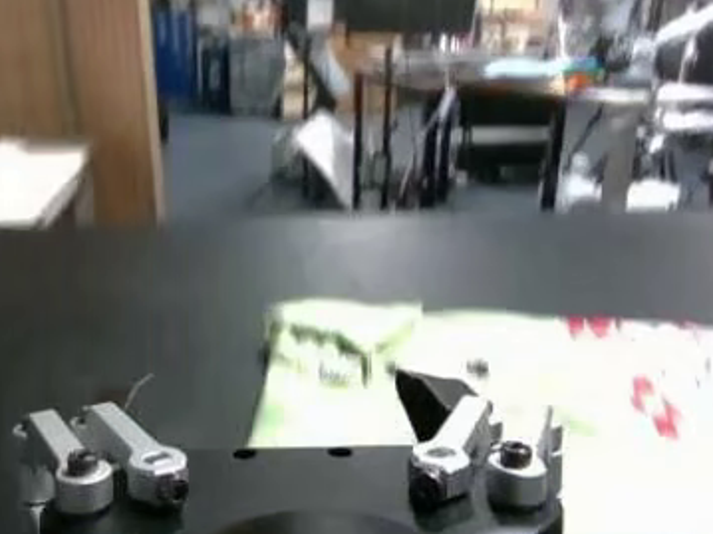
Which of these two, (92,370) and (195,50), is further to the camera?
(195,50)

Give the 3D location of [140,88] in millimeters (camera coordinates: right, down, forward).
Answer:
(-373, -308, 1072)

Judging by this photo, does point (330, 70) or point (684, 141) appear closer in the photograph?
point (684, 141)

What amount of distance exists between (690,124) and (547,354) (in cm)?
190.4

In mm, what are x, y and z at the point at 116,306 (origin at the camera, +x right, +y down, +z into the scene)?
(-198, 33, 517)

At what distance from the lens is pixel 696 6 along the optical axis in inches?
105.39

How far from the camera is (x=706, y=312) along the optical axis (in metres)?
0.562

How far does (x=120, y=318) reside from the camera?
1.624 ft

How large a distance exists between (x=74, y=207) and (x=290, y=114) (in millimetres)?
5110

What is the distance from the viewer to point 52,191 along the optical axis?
0.897 m

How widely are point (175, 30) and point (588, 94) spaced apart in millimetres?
5976

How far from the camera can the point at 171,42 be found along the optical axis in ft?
22.278

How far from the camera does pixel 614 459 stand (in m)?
0.347

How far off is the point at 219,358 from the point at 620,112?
158.5 cm

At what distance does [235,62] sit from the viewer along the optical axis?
20.235 feet

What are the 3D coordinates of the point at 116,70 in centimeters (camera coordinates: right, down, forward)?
(-44.8, -36.7, 115.2)

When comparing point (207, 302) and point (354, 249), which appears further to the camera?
point (354, 249)

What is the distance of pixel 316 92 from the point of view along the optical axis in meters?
4.137

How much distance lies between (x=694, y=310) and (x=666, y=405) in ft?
0.654

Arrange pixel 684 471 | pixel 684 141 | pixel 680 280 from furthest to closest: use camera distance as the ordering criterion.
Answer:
pixel 684 141 → pixel 680 280 → pixel 684 471

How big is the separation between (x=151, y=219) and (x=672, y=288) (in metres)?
0.856

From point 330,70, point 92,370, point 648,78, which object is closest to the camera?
point 92,370

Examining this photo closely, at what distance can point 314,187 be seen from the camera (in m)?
3.761
